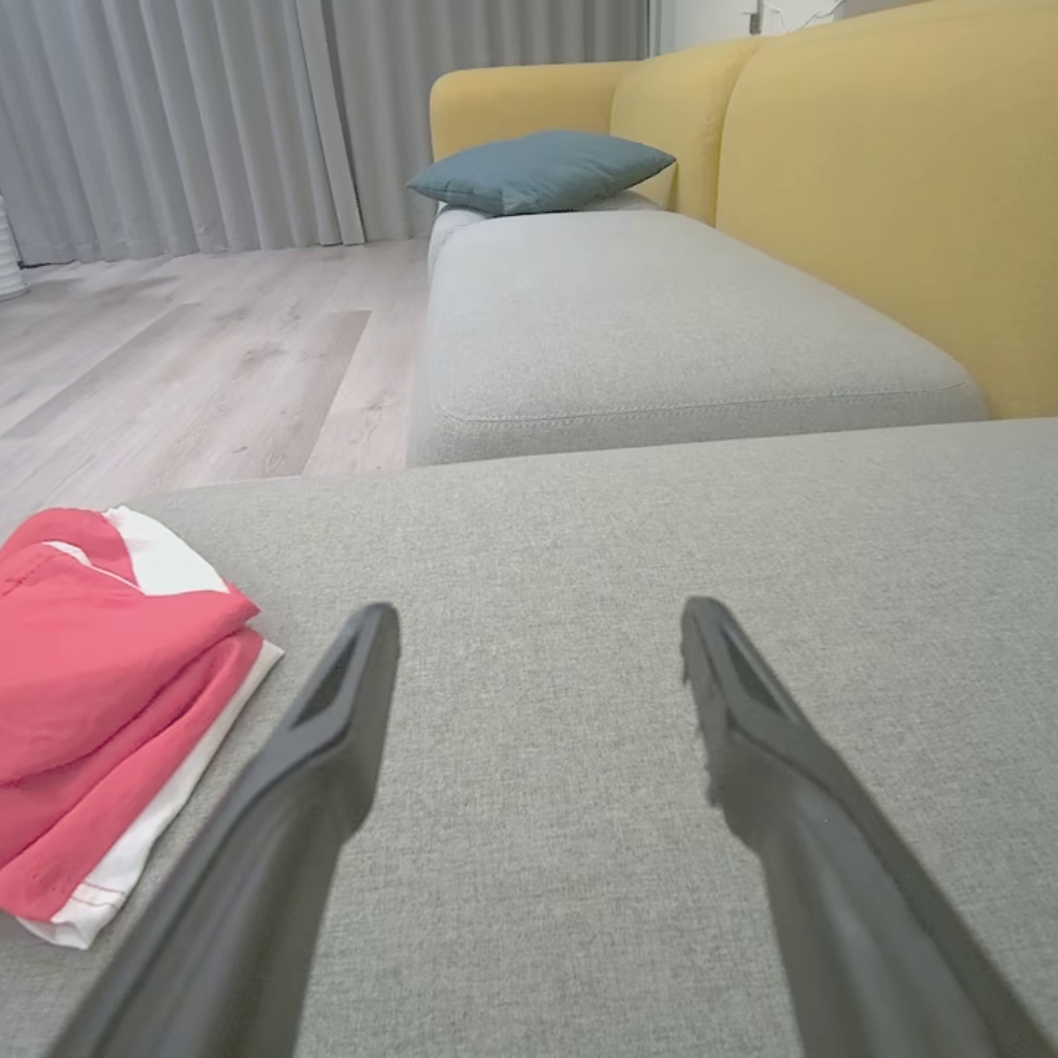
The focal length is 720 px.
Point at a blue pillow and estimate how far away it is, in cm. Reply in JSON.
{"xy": [537, 169], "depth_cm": 158.0}
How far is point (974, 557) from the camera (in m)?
0.33
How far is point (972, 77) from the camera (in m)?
0.72
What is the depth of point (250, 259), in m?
3.23
